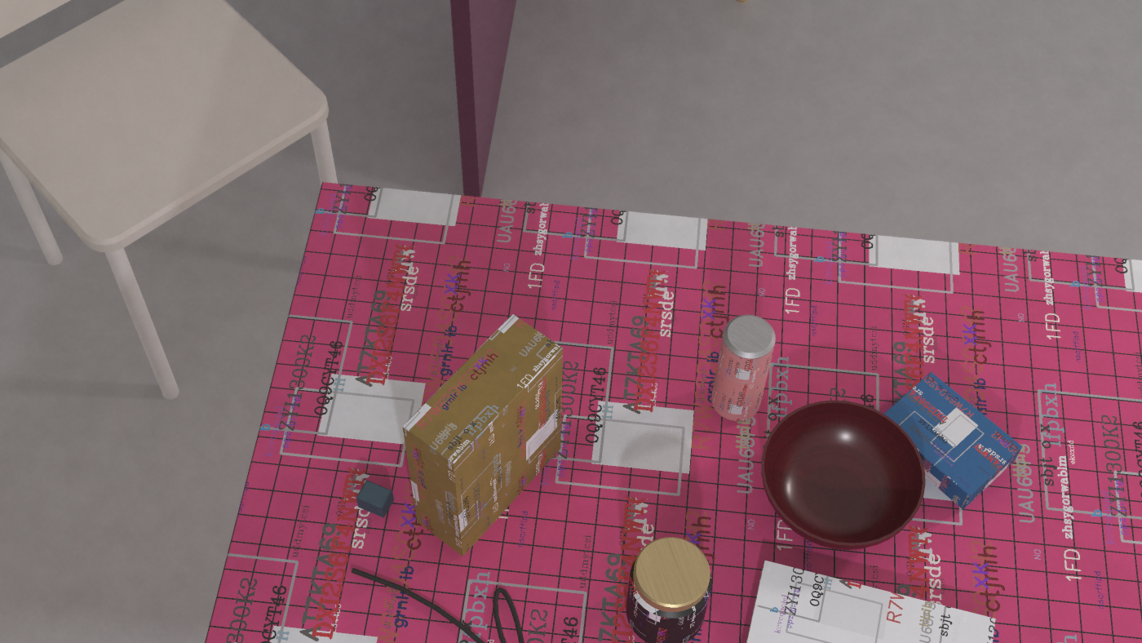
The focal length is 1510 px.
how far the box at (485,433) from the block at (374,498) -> Roughly 21 centimetres.
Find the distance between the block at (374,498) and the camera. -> Roughly 153 centimetres.
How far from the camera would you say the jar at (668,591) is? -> Roughly 140 centimetres.
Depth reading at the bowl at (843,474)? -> Roughly 158 centimetres.
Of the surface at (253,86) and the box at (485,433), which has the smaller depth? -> The box at (485,433).
